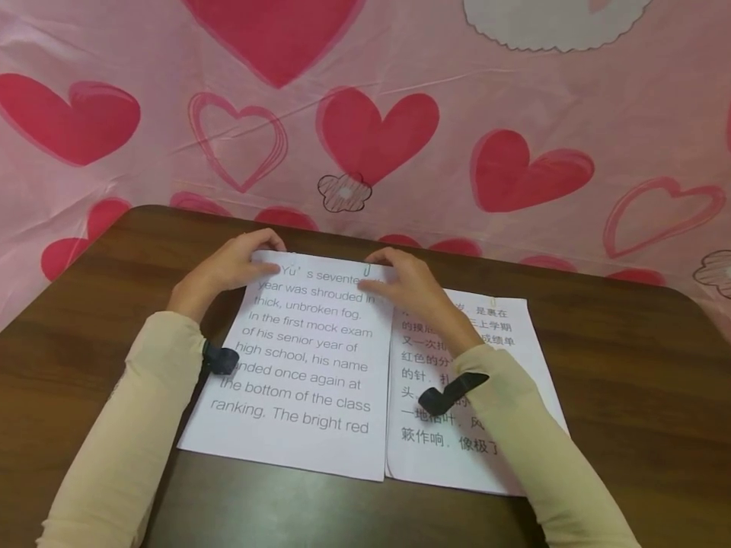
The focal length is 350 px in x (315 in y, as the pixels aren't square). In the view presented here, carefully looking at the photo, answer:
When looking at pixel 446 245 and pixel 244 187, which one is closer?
pixel 244 187

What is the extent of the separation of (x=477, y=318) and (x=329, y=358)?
9.28 inches

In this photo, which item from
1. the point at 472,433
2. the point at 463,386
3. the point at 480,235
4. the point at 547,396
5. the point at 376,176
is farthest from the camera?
the point at 480,235

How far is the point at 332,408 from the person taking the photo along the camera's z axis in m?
0.40

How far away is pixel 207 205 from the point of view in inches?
23.55

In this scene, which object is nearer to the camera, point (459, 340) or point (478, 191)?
point (459, 340)

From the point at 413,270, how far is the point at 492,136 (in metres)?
0.23

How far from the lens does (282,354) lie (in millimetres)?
440

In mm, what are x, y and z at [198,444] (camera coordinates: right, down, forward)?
(-168, 192, 346)

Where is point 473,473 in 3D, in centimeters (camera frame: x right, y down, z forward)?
(11.1, 23.0, 37.6)

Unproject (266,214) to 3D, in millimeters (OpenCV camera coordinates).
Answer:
(-175, -118, 610)

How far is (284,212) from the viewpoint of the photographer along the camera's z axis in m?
0.61

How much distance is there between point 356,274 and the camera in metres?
0.51

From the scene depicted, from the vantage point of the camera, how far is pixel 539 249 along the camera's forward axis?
0.63m

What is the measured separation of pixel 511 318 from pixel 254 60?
0.52 m

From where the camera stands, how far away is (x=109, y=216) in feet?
1.80

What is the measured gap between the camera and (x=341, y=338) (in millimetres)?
471

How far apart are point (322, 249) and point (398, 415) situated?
317 millimetres

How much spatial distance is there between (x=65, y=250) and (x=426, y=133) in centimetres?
55.1

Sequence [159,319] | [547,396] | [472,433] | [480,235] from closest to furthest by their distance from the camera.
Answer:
[159,319] → [472,433] → [547,396] → [480,235]

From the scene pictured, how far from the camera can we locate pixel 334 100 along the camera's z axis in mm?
450

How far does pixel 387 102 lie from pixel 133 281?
439 millimetres

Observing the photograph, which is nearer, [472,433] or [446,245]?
[472,433]
